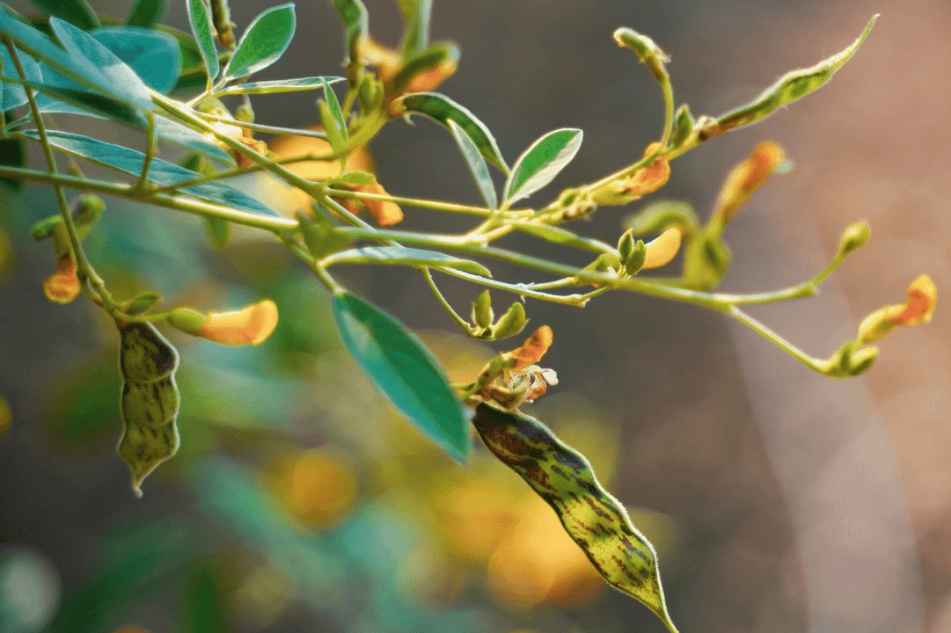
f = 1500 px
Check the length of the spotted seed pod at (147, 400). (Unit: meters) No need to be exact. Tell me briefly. Best guess, 0.04 metres.
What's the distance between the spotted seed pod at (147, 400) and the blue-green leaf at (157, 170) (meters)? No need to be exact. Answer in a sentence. I get 0.05 metres.
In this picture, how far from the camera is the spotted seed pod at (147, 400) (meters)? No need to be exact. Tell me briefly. 0.31 metres from the camera.
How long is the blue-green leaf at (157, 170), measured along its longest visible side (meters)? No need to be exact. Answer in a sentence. That's around 0.06 metres.
